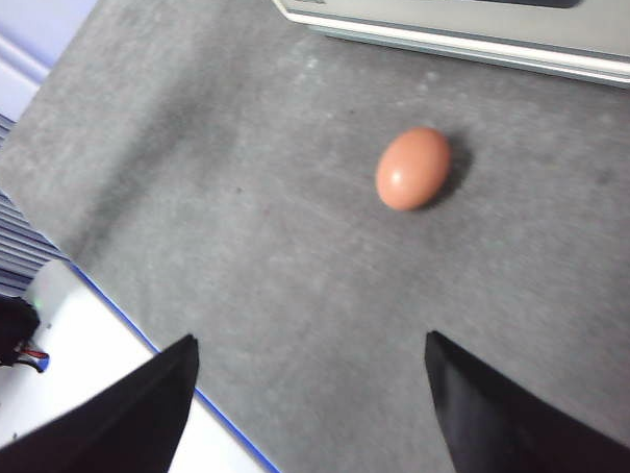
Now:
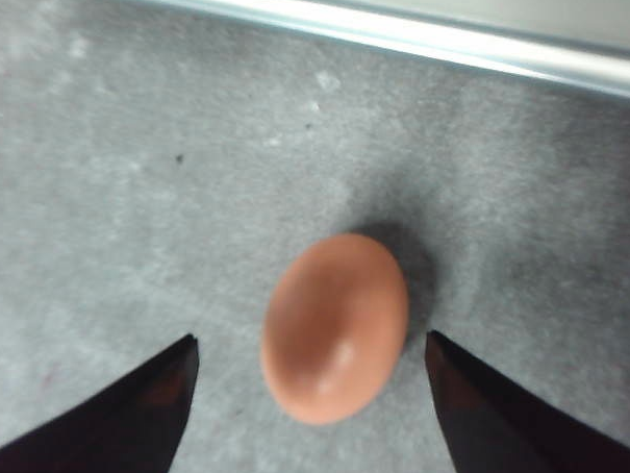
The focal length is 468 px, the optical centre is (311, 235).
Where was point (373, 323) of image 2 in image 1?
[428, 158]
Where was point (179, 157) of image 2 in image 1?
[352, 111]
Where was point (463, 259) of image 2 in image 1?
[484, 153]
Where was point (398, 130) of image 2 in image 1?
[463, 97]
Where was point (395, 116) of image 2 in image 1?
[463, 91]
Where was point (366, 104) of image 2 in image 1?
[450, 86]
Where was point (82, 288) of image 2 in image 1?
[292, 170]
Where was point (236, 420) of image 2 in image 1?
[357, 228]
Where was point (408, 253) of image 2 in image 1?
[457, 151]
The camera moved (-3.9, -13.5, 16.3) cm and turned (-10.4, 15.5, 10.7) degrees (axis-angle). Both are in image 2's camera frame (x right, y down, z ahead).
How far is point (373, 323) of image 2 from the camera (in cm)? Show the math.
Match in image 1: (428, 158)
Lens distortion: small
Corrected for the turn = (428, 158) rotated by (10.4, -15.5, -10.7) degrees = (277, 61)
Parallax in y = 61 - 323 = -262 px
Pixels from centre = 61 - 235 = -174 px
Depth = (focal length × move down - pixels from centre × move ahead) / parallax = (468 × (-13.5) - (-174) × 16.3) / (-262) = (-6318 - (-2836.2)) / (-262) = -3481.8 / (-262) = 13.3 cm
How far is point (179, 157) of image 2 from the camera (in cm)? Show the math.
Match in image 1: (352, 111)
Lens distortion: small
Corrected for the turn = (352, 111) rotated by (10.4, -15.5, -10.7) degrees = (188, 17)
Parallax in y = 17 - 157 = -140 px
Pixels from centre = 17 - 235 = -218 px
Depth = (focal length × move down - pixels from centre × move ahead) / parallax = (468 × (-13.5) - (-218) × 16.3) / (-140) = (-6318 - (-3553.4)) / (-140) = -2764.6 / (-140) = 19.7 cm
